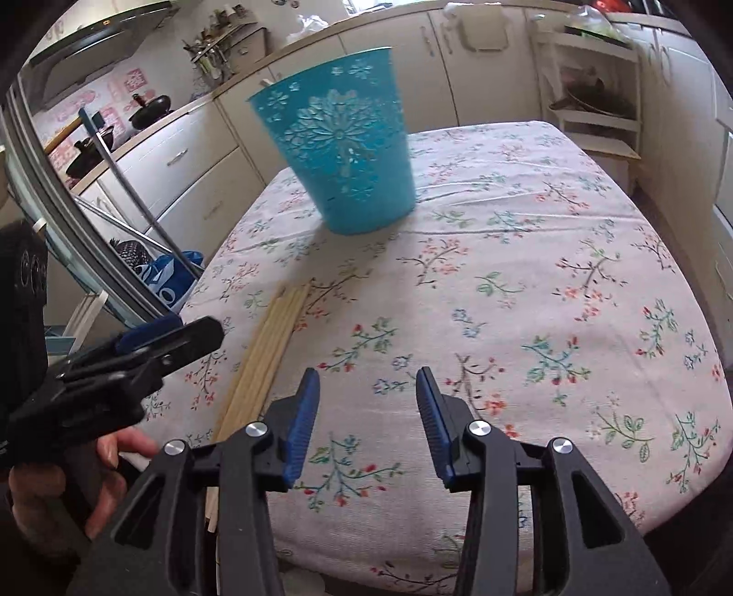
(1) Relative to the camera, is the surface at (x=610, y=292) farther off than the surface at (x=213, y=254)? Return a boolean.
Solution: False
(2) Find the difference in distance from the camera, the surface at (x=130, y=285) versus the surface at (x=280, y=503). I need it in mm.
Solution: 327 mm.
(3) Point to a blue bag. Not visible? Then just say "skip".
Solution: (x=165, y=280)
